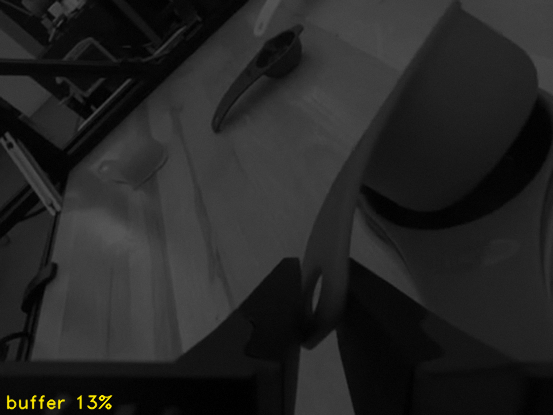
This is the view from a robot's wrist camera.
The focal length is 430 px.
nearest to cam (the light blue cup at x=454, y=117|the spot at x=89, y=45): The light blue cup at x=454, y=117.
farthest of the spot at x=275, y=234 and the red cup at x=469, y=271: The spot at x=275, y=234.
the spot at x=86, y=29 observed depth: 243 centimeters.
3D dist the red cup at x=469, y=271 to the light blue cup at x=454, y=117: 5 centimeters.
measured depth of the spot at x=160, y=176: 46 centimeters.
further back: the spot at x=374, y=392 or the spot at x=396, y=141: The spot at x=396, y=141.
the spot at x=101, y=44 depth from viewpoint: 249 centimeters.
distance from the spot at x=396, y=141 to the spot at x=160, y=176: 38 centimeters.
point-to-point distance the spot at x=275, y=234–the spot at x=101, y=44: 262 centimeters.
